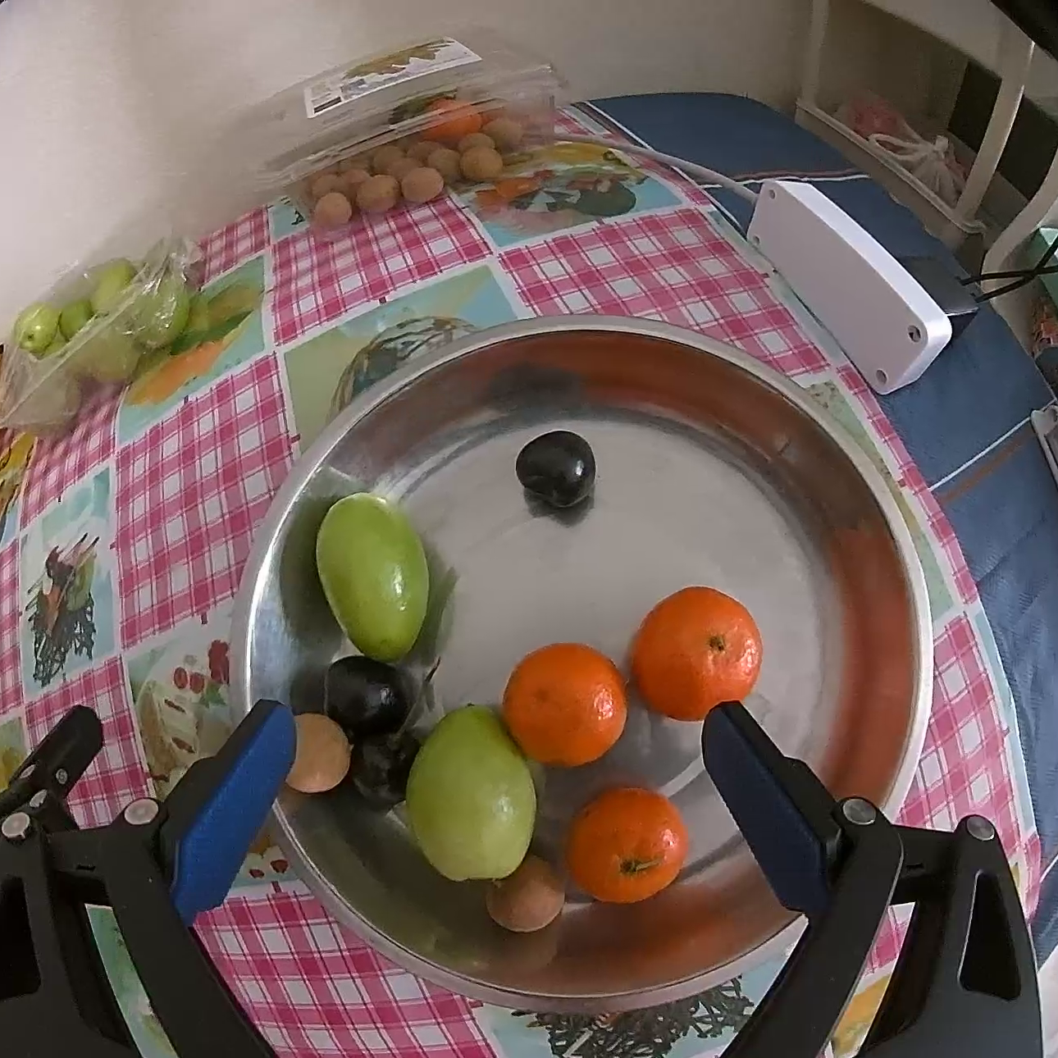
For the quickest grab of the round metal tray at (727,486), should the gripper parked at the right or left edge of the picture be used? right
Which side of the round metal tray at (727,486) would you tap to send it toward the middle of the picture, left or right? right
